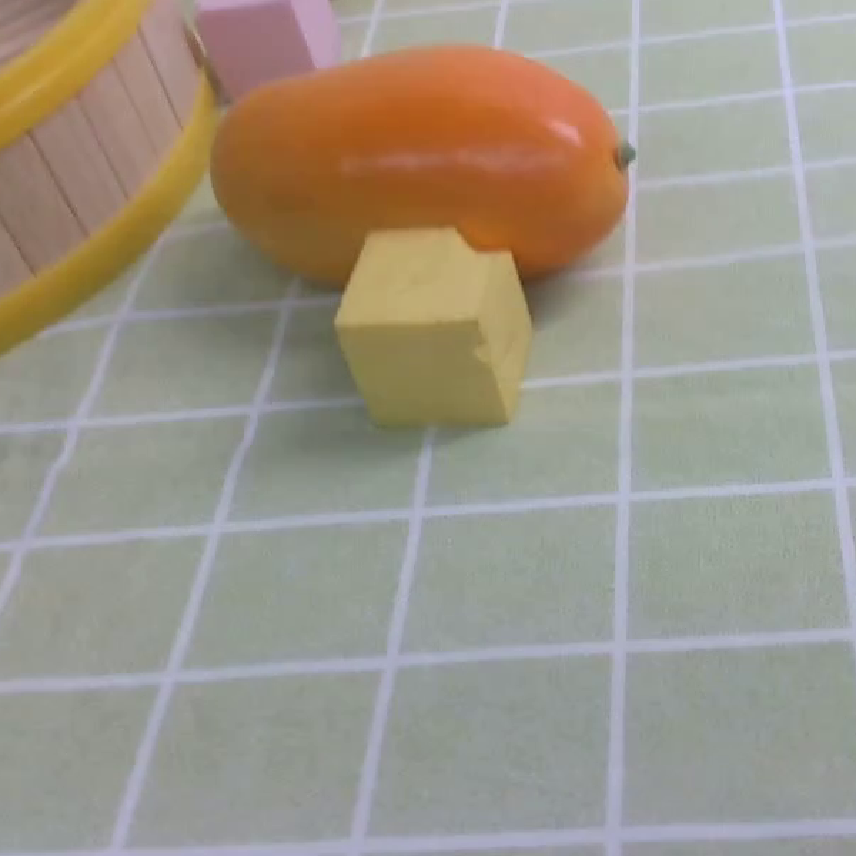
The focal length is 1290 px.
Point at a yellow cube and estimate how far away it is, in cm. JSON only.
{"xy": [432, 318], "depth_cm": 30.6}
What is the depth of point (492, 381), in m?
0.317
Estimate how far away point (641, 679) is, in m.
0.267
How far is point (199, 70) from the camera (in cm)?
43.6
